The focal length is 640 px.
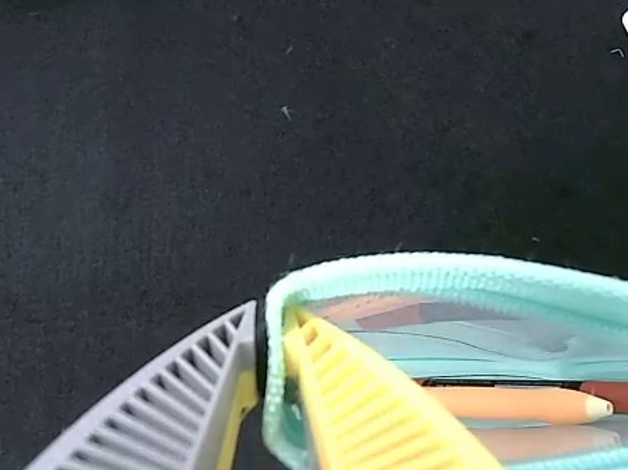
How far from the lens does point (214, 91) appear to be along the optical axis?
303 millimetres

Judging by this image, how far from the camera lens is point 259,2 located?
30.9cm

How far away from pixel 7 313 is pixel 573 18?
298 mm

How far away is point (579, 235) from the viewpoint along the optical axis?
11.57 inches

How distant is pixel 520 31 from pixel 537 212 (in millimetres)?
89

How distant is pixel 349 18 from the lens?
308mm

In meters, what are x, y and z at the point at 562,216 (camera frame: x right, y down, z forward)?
(0.113, -0.008, 0.295)

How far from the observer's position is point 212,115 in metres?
0.301

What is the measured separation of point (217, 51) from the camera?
1.003ft

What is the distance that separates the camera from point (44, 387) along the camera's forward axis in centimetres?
28.1

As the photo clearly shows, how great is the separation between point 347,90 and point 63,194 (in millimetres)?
142

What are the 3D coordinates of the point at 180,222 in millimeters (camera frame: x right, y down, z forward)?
(-62, -6, 293)

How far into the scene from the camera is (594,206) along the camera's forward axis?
0.296 metres

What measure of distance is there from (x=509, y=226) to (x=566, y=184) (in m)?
0.034

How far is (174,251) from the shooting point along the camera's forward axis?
0.955 feet

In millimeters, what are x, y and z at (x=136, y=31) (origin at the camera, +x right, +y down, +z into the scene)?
(-86, -99, 307)

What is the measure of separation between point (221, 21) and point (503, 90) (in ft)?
0.458

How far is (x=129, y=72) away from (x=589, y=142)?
0.220m
